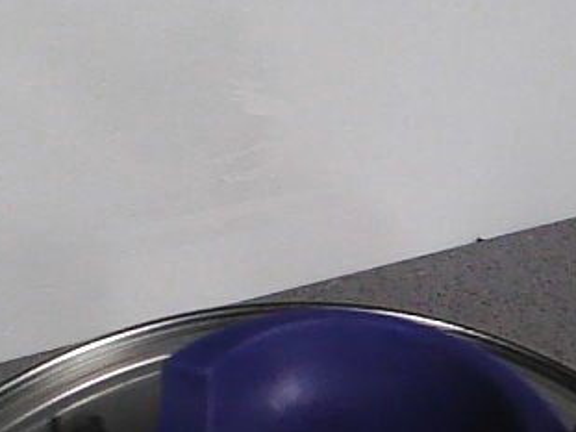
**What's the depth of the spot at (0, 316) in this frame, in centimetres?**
38.4 cm

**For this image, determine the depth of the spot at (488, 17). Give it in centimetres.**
40.7 cm

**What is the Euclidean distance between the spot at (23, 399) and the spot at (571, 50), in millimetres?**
331 mm

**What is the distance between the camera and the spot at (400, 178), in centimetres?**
43.7 cm

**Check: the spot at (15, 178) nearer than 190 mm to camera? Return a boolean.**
False

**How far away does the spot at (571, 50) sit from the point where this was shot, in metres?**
0.436 m

